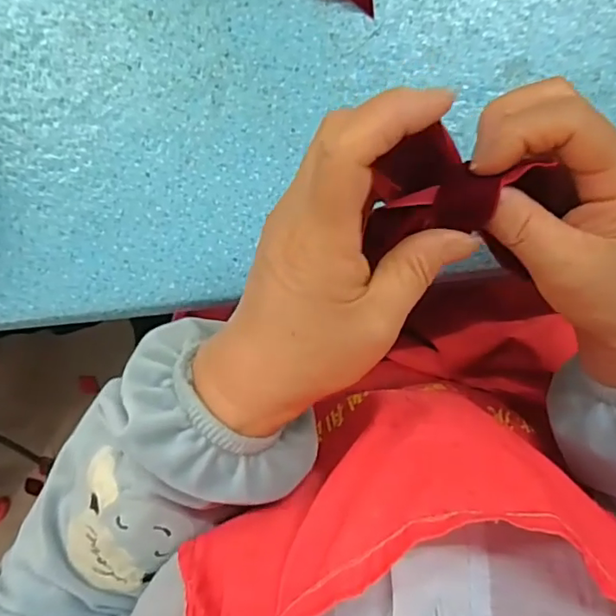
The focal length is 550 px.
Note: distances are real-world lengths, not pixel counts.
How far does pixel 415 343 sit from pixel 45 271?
0.260 metres

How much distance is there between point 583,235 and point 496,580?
5.38 inches

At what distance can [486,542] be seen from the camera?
0.729 ft

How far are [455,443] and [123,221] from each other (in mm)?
229

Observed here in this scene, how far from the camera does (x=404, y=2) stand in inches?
11.92

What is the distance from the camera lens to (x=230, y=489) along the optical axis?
232 millimetres

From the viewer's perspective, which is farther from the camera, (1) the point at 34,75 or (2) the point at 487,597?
(1) the point at 34,75

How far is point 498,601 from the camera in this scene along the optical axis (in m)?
0.205

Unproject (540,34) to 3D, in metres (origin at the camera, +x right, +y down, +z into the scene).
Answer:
(0.132, -0.155, 0.296)

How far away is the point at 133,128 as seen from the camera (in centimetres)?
33.0

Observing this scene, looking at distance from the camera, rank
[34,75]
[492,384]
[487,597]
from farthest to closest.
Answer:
[492,384] > [34,75] > [487,597]

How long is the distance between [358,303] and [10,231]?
0.247 m

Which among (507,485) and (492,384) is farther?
(492,384)

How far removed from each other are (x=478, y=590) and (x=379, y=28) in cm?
28.5

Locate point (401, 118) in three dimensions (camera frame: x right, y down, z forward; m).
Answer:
(0.031, -0.062, 0.173)

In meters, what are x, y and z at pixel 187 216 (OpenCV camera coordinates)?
(-0.071, -0.057, 0.331)

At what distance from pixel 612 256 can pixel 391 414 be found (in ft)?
0.399

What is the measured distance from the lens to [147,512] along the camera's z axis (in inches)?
9.67

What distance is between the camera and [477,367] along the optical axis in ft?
1.326

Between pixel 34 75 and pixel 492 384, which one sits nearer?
pixel 34 75

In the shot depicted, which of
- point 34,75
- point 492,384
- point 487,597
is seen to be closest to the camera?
point 487,597

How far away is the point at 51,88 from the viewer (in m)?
0.333

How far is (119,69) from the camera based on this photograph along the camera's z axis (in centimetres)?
32.6
